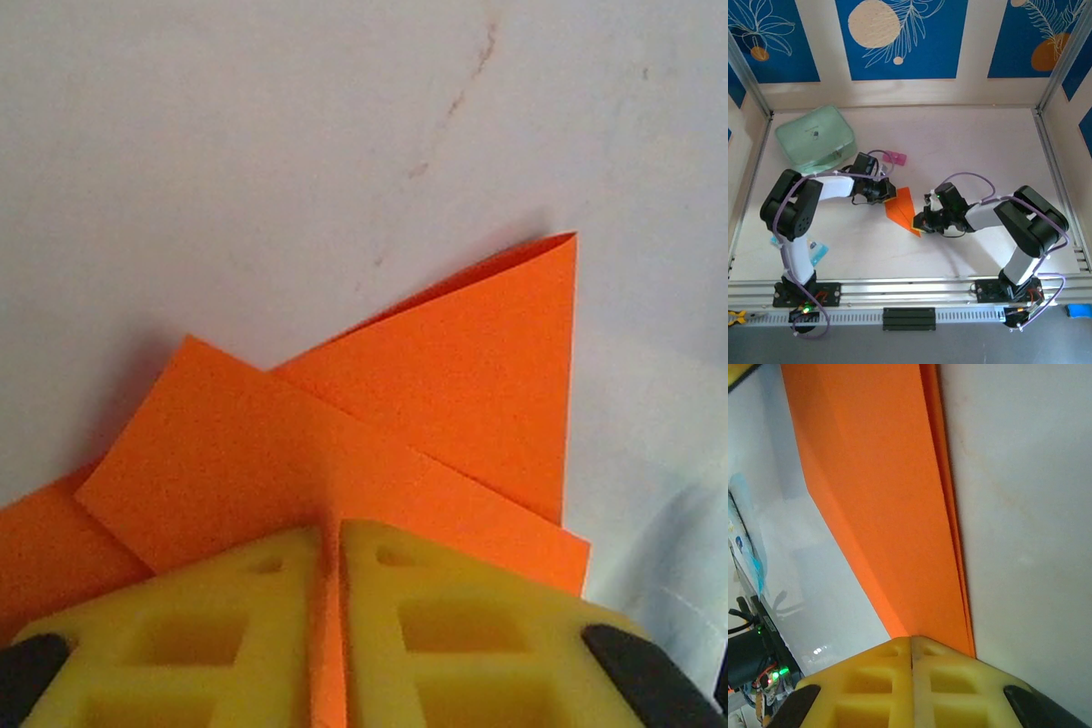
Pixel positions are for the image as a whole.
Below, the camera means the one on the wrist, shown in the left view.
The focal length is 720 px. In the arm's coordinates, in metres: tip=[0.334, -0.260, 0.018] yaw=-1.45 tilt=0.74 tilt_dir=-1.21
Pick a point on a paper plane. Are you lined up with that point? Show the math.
Paper plane: at (437, 383)
Where the gripper would land, going straight down: (318, 553)
Error right in the image ≈ 0.021 m
Error up in the image ≈ 0.019 m
Image right, in the arm's axes = (cos(yaw), sin(yaw)) = (cos(-1.45), sin(-1.45)) = (0.121, -0.993)
Image up, in the arm's axes = (-sin(yaw), cos(yaw)) = (0.993, 0.121)
Move = error right × image right + error up × image up = 0.021 × (0.121, -0.993) + 0.019 × (0.993, 0.121) = (0.021, -0.019) m
Target = tip + move = (0.334, -0.260) + (0.021, -0.019) = (0.355, -0.279) m
Length of the move = √(0.021² + (-0.019)²) = 0.028 m
Lined up (within 0.02 m)? 0.028 ≥ 0.02, so no
